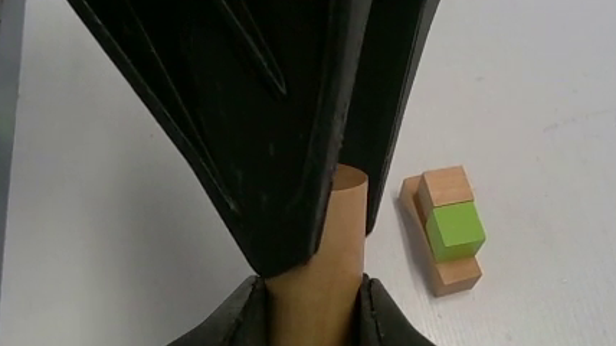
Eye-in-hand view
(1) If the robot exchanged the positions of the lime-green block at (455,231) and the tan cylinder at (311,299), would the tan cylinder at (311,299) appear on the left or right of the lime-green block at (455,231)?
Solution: Right
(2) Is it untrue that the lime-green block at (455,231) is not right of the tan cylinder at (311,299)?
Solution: Yes
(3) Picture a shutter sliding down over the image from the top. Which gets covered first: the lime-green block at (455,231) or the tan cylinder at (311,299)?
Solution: The lime-green block
